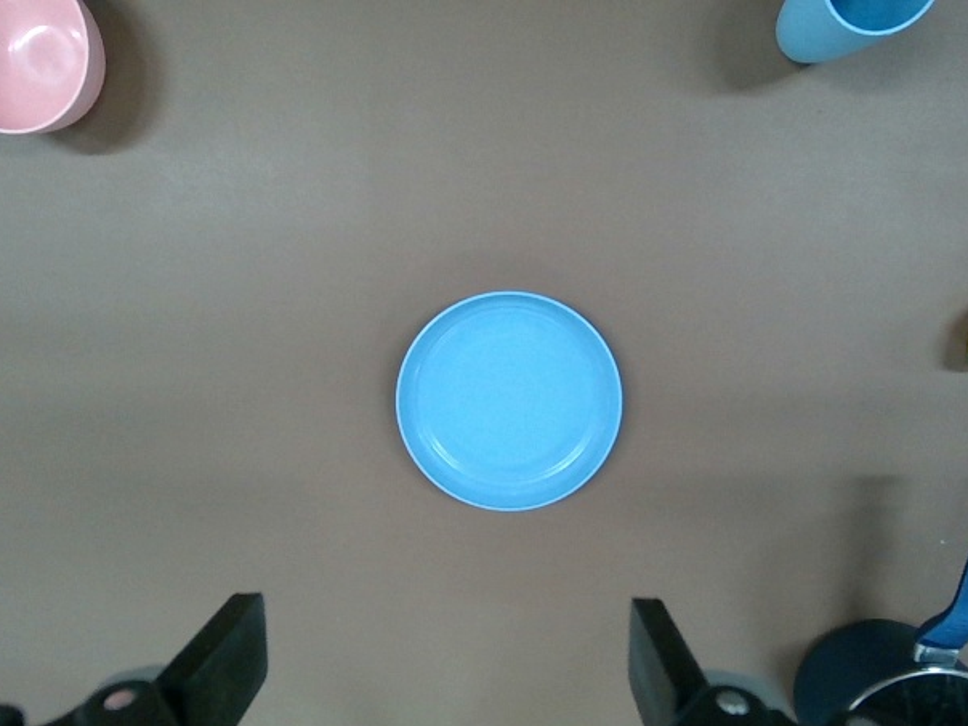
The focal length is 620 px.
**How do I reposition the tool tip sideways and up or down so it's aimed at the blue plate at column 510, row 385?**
Right 2.9 centimetres; up 1.5 centimetres

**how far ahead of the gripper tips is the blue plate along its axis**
40.2 centimetres

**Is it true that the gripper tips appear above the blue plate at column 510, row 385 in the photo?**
No

